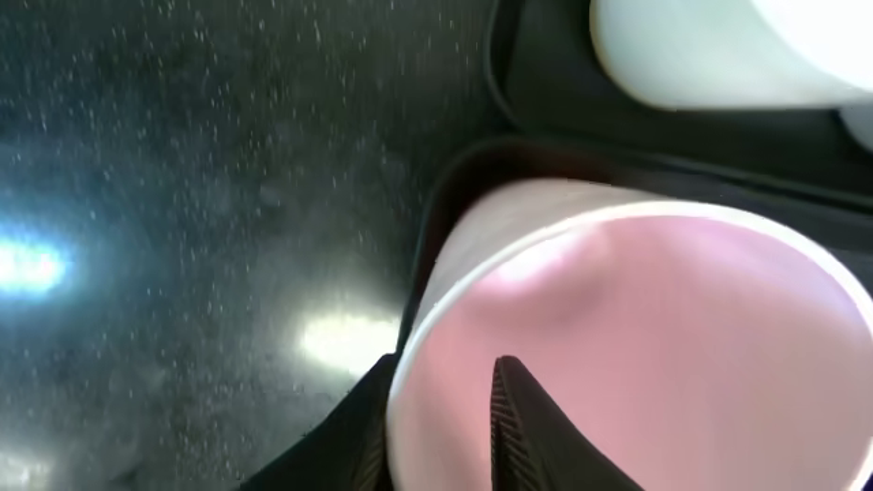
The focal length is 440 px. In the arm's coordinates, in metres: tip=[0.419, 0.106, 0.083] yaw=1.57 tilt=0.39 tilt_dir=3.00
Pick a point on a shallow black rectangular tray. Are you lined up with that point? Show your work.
Shallow black rectangular tray: at (789, 150)
Where the gripper would land: (429, 333)
Offset right in the picture ≈ 0.116 m
Offset up in the picture ≈ 0.065 m
Picture right, in the arm's axes = (cos(yaw), sin(yaw)) = (cos(1.57), sin(1.57)) = (0.001, 1.000)
Picture up, in the arm's axes = (-sin(yaw), cos(yaw)) = (-1.000, 0.001)
Move = offset right * picture right + offset up * picture up = 0.116 * (0.001, 1.000) + 0.065 * (-1.000, 0.001) = (-0.065, 0.116) m
Goal = tip + move = (0.419, 0.106) + (-0.065, 0.116) = (0.354, 0.222) m
Length of the move = sqrt((-0.065)^2 + 0.116^2) = 0.133 m
Lined up (within 0.02 m)? 0.133 >= 0.02, so no
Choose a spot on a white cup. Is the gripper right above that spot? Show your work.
White cup: at (692, 53)
Where the gripper would land: (429, 333)
Offset right in the picture ≈ 0.053 m
Offset up in the picture ≈ 0.076 m
Picture right, in the arm's axes = (cos(yaw), sin(yaw)) = (cos(1.57), sin(1.57)) = (0.001, 1.000)
Picture up, in the arm's axes = (-sin(yaw), cos(yaw)) = (-1.000, 0.001)
Move = offset right * picture right + offset up * picture up = 0.053 * (0.001, 1.000) + 0.076 * (-1.000, 0.001) = (-0.076, 0.053) m
Goal = tip + move = (0.419, 0.106) + (-0.076, 0.053) = (0.343, 0.159) m
Length of the move = sqrt((-0.076)^2 + 0.053^2) = 0.093 m
Lined up (within 0.02 m)? 0.093 >= 0.02, so no
